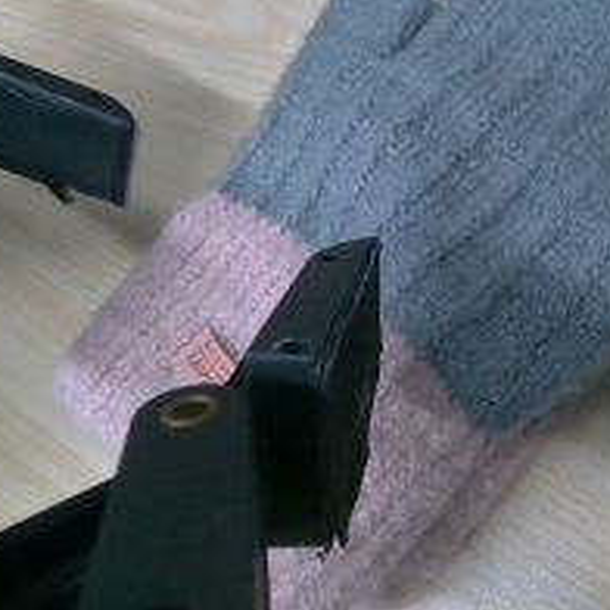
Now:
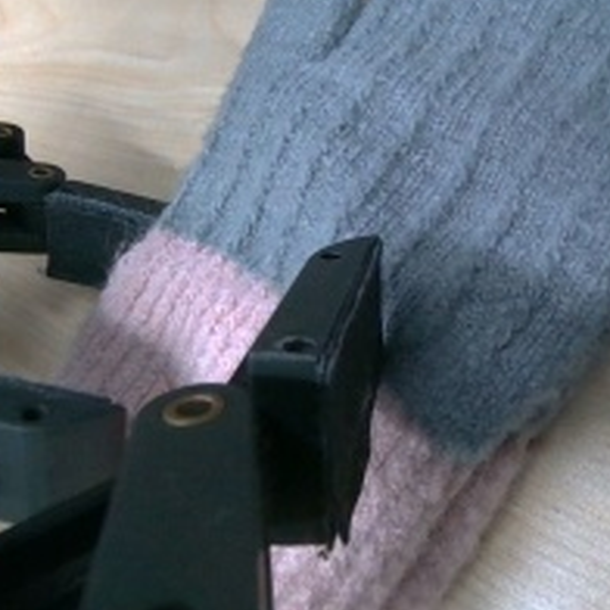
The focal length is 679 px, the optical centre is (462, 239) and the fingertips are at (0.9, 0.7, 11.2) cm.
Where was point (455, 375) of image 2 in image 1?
[496, 362]
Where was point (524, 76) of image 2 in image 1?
[580, 112]
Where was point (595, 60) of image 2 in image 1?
out of view
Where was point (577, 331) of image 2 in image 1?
[605, 338]
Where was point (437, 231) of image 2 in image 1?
[484, 232]
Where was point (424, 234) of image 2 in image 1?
[474, 232]
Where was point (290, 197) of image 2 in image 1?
[352, 179]
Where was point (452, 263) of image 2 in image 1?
[497, 262]
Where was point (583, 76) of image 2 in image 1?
out of view
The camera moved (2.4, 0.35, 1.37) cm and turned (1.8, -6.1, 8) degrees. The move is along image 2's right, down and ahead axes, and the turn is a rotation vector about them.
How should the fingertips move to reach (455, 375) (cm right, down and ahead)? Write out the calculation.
Match in image 1: (496, 362)
Lens distortion: small
Corrected for the turn = (496, 362) rotated by (-1.8, 6.1, -8) degrees = (588, 375)
Parallax in x = 588 - 455 = 133 px
Pixels from centre = 588 - 462 = 126 px
Depth = (focal length * move right - pixels from centre * move ahead) / parallax = (679 * 2.4 - 126 * 1.37) / 133 = (1629.6 - 172.62) / 133 = 1456.98 / 133 = 11.0 cm
Right of the camera = (x - centre x) * depth / focal length = (455 - 462) * 11.0 / 679 = -0.1 cm
Down from the camera = (y - centre y) * depth / focal length = (375 - 239) * 11.0 / 679 = 2.2 cm
From the fingertips = (right, down, depth) - fingertips = (-0.1, 2.2, 11.0) - (0.9, 0.7, 11.2) = (-1.0, 1.5, -0.2) cm
Would the fingertips close on that exact spot? maybe
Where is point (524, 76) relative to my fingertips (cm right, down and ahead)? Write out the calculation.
Match in image 1: (580, 112)
Lens distortion: small
Corrected for the turn = (580, 112) rotated by (-1.8, 6.1, -8) degrees = (637, 111)
Parallax in x = 637 - 524 = 113 px
Pixels from centre = 637 - 462 = 175 px
Depth = (focal length * move right - pixels from centre * move ahead) / parallax = (679 * 2.4 - 175 * 1.37) / 113 = (1629.6 - 239.75) / 113 = 1389.85 / 113 = 12.3 cm
Right of the camera = (x - centre x) * depth / focal length = (524 - 462) * 12.3 / 679 = 1.1 cm
Down from the camera = (y - centre y) * depth / focal length = (76 - 239) * 12.3 / 679 = -3.0 cm
From the fingertips = (right, down, depth) - fingertips = (1.1, -3.0, 12.3) - (0.9, 0.7, 11.2) = (0.2, -3.7, 1.1) cm
Would the fingertips close on that exact spot? no
